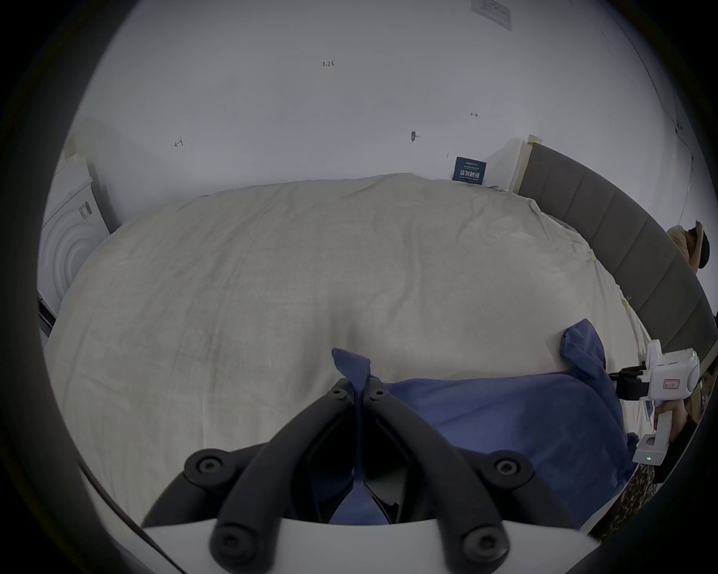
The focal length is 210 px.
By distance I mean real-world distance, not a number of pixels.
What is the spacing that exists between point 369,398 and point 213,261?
1.358 feet

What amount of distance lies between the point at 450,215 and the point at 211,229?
0.637 metres

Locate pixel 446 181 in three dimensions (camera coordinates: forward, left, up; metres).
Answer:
(0.759, -0.360, 0.440)

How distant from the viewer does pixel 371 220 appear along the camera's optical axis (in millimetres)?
478

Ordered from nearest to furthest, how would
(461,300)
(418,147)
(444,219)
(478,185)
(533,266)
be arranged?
(461,300)
(533,266)
(444,219)
(418,147)
(478,185)

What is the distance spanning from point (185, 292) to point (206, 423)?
0.780ft

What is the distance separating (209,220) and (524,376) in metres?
0.778

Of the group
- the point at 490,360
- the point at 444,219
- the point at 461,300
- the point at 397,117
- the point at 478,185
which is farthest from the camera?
the point at 478,185

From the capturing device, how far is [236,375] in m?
0.216

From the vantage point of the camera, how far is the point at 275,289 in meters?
0.314

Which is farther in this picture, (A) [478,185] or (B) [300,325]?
(A) [478,185]

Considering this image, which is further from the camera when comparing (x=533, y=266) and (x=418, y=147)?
(x=418, y=147)

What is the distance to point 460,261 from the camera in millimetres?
382

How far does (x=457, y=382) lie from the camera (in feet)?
0.689

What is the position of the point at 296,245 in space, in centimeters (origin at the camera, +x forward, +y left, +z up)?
(39.8, 12.3, 8.2)

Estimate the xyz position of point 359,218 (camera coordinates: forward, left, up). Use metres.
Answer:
(0.482, 0.001, 0.162)

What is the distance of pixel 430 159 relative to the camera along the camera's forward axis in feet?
2.527

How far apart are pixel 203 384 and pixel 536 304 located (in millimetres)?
553

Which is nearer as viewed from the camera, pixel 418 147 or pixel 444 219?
pixel 444 219

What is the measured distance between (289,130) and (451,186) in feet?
2.143

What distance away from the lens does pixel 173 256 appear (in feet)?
1.225

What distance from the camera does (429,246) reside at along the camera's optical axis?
40.9cm

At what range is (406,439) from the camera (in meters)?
0.058
